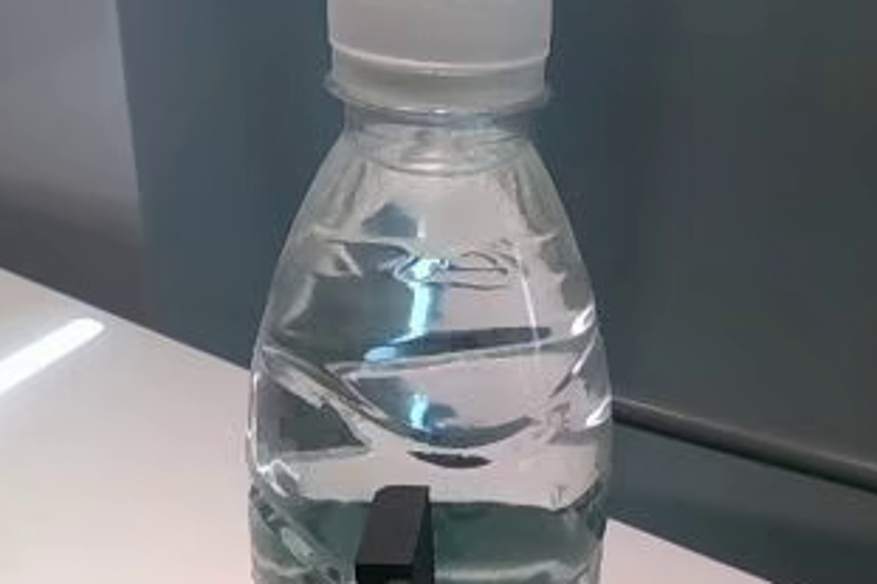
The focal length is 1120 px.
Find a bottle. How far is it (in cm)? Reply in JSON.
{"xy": [427, 351], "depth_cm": 15.8}
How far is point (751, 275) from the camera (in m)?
0.881
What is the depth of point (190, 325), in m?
0.619
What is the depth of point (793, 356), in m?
0.899
